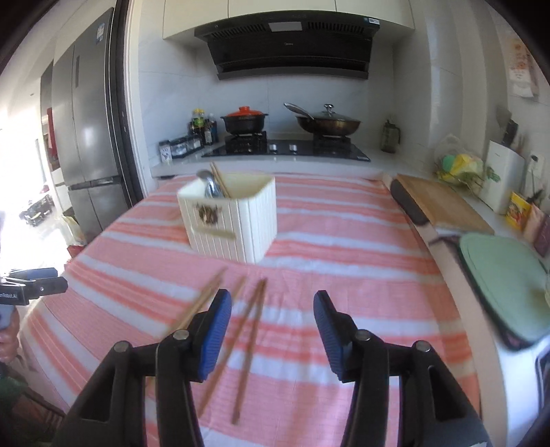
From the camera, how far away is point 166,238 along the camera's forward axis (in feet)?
1.48

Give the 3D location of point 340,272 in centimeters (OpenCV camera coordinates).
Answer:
(11.8, 6.0, 34.7)

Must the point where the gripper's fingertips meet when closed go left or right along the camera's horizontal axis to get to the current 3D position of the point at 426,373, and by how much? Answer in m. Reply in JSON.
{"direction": "right", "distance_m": 0.054}

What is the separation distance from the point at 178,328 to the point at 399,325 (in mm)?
321

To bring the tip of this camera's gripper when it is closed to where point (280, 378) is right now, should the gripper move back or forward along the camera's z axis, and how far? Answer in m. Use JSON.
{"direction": "forward", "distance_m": 0.079}

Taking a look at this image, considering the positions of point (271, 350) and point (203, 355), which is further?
point (271, 350)

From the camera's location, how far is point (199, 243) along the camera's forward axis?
1.284ft

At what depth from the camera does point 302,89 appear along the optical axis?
3.373 ft

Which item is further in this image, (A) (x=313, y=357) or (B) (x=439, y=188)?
(B) (x=439, y=188)

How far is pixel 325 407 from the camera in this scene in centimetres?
16.9

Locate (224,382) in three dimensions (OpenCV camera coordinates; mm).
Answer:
(-55, 170, 201)

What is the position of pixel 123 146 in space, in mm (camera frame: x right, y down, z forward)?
(-680, -421, 731)

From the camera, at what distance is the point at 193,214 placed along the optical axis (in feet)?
1.16

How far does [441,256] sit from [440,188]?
1.113ft

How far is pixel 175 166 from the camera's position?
2.756 ft

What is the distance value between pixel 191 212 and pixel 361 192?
1.714ft

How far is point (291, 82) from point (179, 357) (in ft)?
4.49

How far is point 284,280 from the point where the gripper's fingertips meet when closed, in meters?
0.22

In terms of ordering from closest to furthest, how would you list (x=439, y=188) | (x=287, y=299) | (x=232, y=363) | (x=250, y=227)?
(x=232, y=363) → (x=287, y=299) → (x=250, y=227) → (x=439, y=188)

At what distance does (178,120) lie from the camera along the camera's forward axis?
3.280 feet

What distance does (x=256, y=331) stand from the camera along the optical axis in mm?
264

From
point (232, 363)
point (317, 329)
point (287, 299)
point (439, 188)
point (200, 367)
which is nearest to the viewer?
point (200, 367)

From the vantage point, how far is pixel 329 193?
2.043ft

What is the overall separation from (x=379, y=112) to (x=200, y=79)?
1.17 m

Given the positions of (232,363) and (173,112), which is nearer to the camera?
(232,363)

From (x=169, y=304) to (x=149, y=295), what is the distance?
0.05 metres

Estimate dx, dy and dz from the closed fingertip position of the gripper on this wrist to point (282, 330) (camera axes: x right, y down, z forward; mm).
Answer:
(14, 88, 134)
